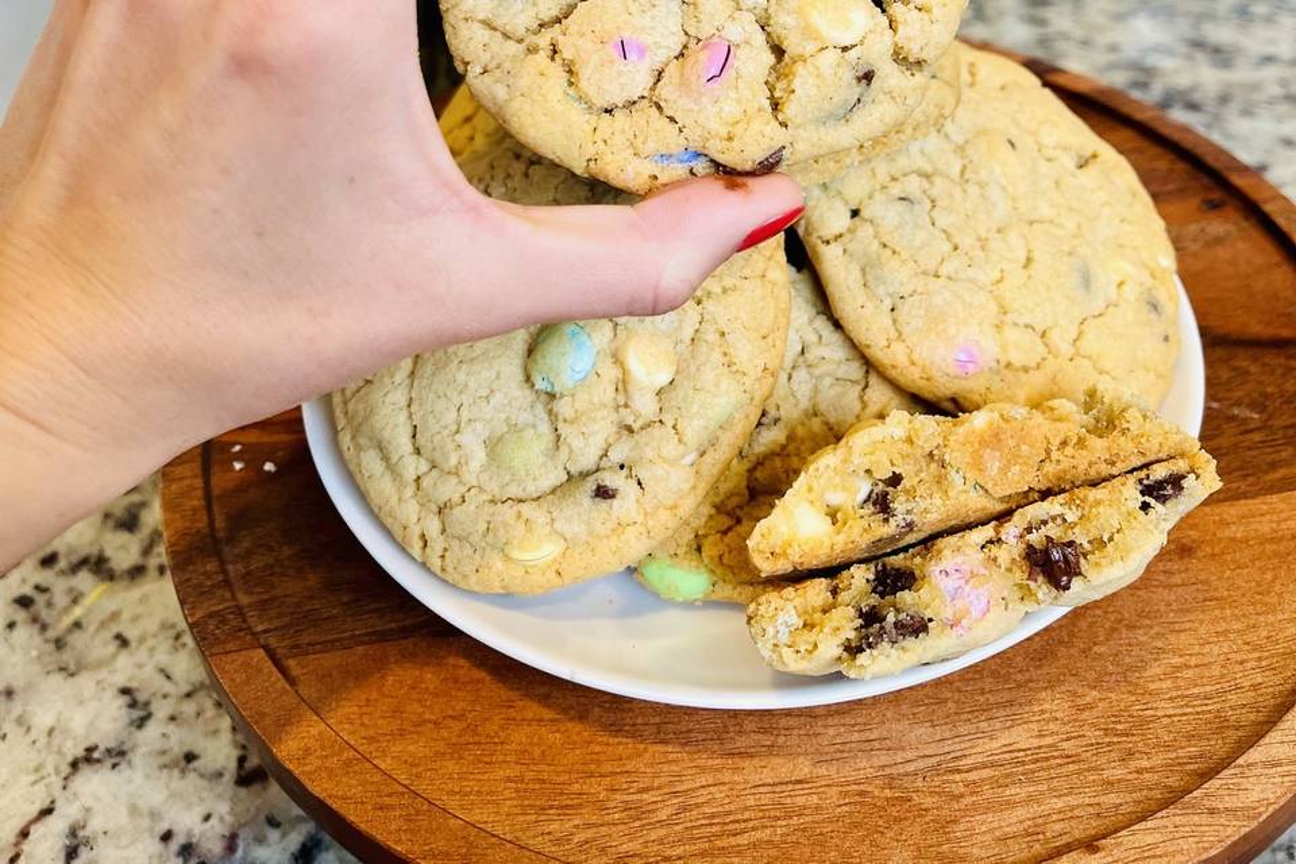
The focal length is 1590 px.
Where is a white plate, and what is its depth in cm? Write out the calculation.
Position in the image: (647, 624)
Opposite edges: (424, 604), (1200, 421)
Span in pixels = √((1200 - 424)² + (604 - 421)²) = 797 px
True span ≈ 15.5 cm
Distance = focal length · true span / span in pixels = 1590 · 15.5 / 797 = 30.9 cm
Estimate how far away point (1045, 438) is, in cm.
29.4
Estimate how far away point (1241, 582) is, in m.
0.324
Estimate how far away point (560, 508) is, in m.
0.304
